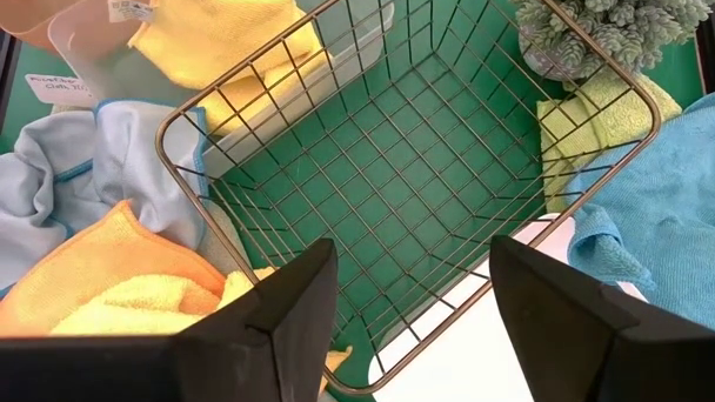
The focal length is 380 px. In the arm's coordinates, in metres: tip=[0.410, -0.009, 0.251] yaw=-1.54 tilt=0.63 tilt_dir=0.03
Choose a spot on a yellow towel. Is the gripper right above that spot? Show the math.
Yellow towel: at (620, 125)
Where the gripper would land: (386, 289)
Offset right in the image ≈ 0.213 m
Offset up in the image ≈ 0.144 m
Image right, in the arm's axes = (cos(yaw), sin(yaw)) = (cos(-1.54), sin(-1.54)) = (0.031, -1.000)
Image up, in the arm's axes = (-sin(yaw), cos(yaw)) = (1.000, 0.031)
Move = offset right · image right + offset up · image up = 0.213 · (0.031, -1.000) + 0.144 · (1.000, 0.031) = (0.151, -0.209) m
Target = tip + move = (0.410, -0.009) + (0.151, -0.209) = (0.561, -0.218) m
Length of the move = √(0.151² + (-0.209)²) = 0.258 m
Lined up (within 0.02 m)? 0.258 ≥ 0.02, so no
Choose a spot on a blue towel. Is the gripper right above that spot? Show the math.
Blue towel: at (656, 221)
Where the gripper would land: (386, 289)
Offset right in the image ≈ 0.234 m
Offset up in the image ≈ 0.056 m
Image right, in the arm's axes = (cos(yaw), sin(yaw)) = (cos(-1.54), sin(-1.54)) = (0.031, -1.000)
Image up, in the arm's axes = (-sin(yaw), cos(yaw)) = (1.000, 0.031)
Move = offset right · image right + offset up · image up = 0.234 · (0.031, -1.000) + 0.056 · (1.000, 0.031) = (0.063, -0.232) m
Target = tip + move = (0.410, -0.009) + (0.063, -0.232) = (0.473, -0.241) m
Length of the move = √(0.063² + (-0.232)²) = 0.240 m
Lined up (within 0.02 m)? 0.240 ≥ 0.02, so no
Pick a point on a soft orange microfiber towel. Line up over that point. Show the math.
Soft orange microfiber towel: at (115, 250)
Where the gripper would land: (386, 289)
Offset right in the image ≈ -0.212 m
Offset up in the image ≈ 0.027 m
Image right, in the arm's axes = (cos(yaw), sin(yaw)) = (cos(-1.54), sin(-1.54)) = (0.031, -1.000)
Image up, in the arm's axes = (-sin(yaw), cos(yaw)) = (1.000, 0.031)
Move = offset right · image right + offset up · image up = -0.212 · (0.031, -1.000) + 0.027 · (1.000, 0.031) = (0.020, 0.213) m
Target = tip + move = (0.410, -0.009) + (0.020, 0.213) = (0.430, 0.204) m
Length of the move = √(0.020² + 0.213²) = 0.214 m
Lined up before moving (within 0.02 m)? 0.214 ≥ 0.02, so no
